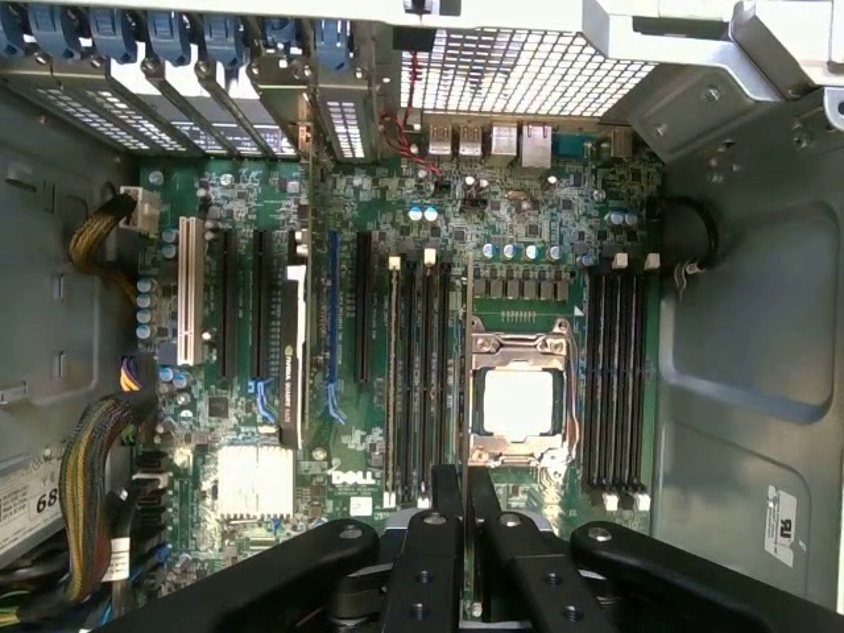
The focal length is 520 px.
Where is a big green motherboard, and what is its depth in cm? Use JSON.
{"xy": [314, 392], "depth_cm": 26.1}
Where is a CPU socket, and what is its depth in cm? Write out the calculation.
Pixel: (520, 369)
Opposite edges: (518, 465), (521, 333)
Size in the image = √((521 − 518)² + (465 − 333)²) = 132 px
Physical size ≈ 8.2 cm
Depth = focal length × physical size / size in the image = 520 × 8.2 / 132 = 32.3 cm
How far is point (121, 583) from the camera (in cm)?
26.6
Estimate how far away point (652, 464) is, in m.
0.330
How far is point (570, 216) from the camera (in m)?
0.323
